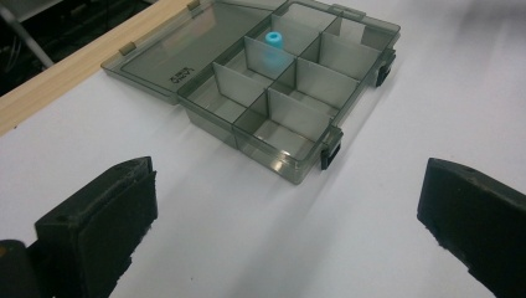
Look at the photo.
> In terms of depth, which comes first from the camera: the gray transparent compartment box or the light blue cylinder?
The gray transparent compartment box.
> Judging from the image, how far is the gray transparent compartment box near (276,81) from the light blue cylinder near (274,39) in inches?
2.6 in.
